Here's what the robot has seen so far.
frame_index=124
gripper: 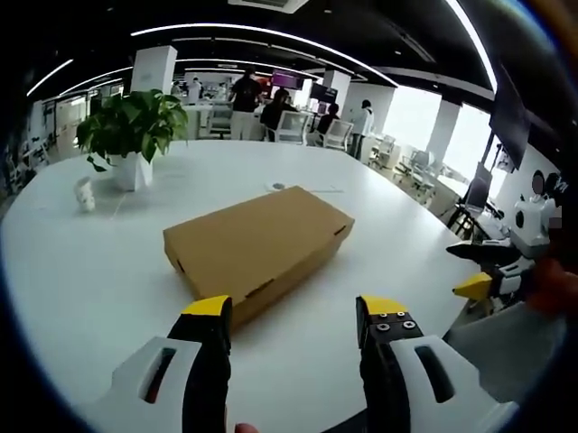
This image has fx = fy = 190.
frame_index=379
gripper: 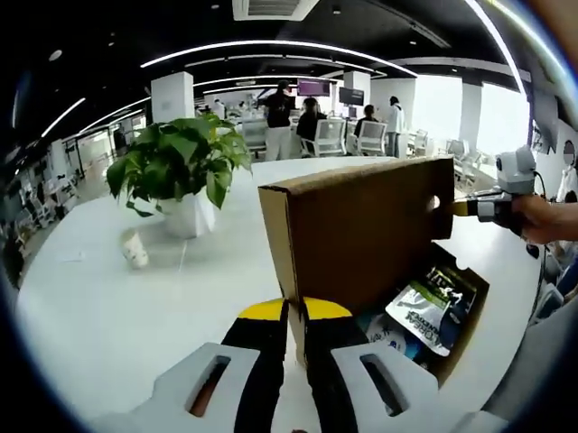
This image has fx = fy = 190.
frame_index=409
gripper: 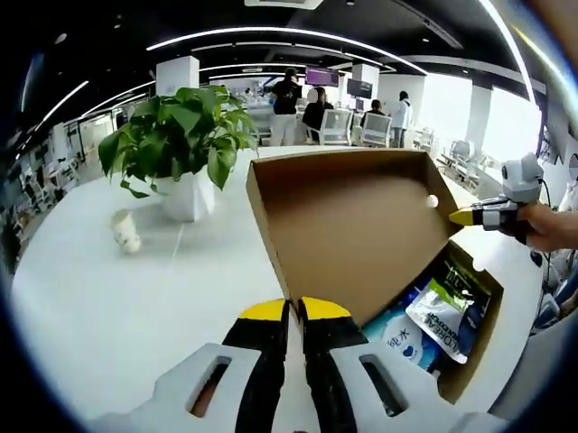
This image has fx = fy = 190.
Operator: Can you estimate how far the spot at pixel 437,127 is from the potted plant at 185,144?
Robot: 562 centimetres.
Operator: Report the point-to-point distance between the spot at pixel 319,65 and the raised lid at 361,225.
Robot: 740 centimetres.
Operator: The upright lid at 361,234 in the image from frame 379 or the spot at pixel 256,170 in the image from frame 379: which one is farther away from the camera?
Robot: The spot at pixel 256,170 in the image from frame 379.
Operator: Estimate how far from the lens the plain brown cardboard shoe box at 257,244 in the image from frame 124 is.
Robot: 26 centimetres.
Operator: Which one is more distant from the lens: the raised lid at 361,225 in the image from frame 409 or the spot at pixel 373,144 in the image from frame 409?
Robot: The spot at pixel 373,144 in the image from frame 409.
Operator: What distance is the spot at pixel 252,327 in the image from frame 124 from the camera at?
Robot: 24 centimetres.
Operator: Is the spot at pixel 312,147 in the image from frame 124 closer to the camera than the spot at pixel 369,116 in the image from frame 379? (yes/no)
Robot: Yes.
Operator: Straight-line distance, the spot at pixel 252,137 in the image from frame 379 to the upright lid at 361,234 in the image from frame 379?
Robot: 307 centimetres.
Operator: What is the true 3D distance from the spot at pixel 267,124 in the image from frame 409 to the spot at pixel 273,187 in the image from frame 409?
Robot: 298 centimetres.
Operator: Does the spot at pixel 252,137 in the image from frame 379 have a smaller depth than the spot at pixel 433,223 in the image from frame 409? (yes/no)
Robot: No.
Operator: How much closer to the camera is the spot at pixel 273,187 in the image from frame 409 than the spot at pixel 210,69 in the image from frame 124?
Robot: 431 centimetres.
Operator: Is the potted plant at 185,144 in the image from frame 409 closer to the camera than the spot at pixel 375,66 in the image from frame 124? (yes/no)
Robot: Yes.
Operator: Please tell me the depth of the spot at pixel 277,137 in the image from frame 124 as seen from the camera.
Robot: 260 centimetres.
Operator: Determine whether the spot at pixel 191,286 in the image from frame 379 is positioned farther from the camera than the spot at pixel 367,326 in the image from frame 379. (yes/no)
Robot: Yes.
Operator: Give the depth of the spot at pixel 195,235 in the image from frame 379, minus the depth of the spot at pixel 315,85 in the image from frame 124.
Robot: -281 centimetres.
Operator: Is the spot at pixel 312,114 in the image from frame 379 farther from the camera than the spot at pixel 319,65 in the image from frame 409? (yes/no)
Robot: No.
